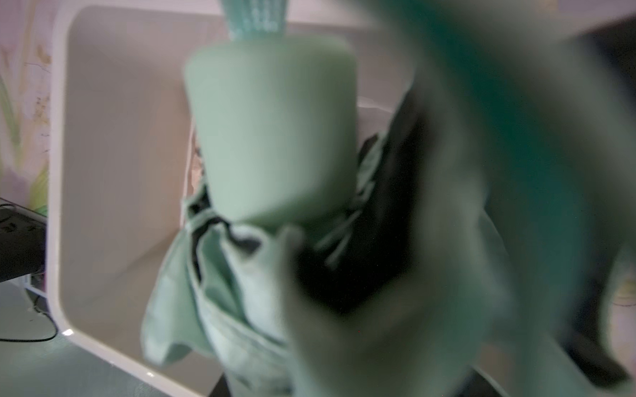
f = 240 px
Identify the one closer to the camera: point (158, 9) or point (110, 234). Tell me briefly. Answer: Point (158, 9) is closer to the camera.
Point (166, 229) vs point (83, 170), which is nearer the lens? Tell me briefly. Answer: Point (83, 170).
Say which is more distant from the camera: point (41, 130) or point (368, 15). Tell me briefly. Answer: Point (41, 130) is deeper.
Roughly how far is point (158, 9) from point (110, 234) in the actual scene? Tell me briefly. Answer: I'd say 15.5 centimetres.
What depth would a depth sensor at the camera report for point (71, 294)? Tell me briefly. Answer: About 16.4 centimetres.
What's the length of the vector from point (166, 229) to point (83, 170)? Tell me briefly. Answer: About 9.2 centimetres apart.
